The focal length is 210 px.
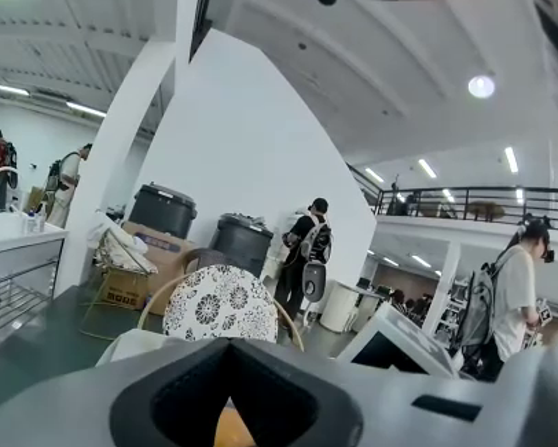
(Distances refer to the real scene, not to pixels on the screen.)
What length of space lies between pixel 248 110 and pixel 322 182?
1.487 meters

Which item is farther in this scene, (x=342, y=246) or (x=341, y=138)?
(x=341, y=138)

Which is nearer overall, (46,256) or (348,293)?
(46,256)

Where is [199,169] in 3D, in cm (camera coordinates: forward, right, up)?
(231.8, -91.3, 65.8)

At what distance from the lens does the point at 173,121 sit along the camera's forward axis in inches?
84.65

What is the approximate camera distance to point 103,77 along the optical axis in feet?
6.944

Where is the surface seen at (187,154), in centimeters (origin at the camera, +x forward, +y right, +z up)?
(224.2, -104.3, 84.0)

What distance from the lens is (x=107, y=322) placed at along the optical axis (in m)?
0.953

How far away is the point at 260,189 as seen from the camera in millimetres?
2711

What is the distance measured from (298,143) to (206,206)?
1616mm

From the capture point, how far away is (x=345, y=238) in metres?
3.519

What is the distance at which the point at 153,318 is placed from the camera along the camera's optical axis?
1.287 m

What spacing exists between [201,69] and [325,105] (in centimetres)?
504.7

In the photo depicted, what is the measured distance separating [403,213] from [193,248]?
5.837 metres

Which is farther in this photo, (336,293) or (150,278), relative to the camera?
(336,293)

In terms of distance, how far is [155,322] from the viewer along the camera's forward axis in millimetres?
1250

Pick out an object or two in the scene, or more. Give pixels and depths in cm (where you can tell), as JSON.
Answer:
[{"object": "black-and-white floral cushion", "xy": [221, 301], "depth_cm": 64.9}, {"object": "food", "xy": [232, 435]}]

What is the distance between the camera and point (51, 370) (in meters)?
0.413
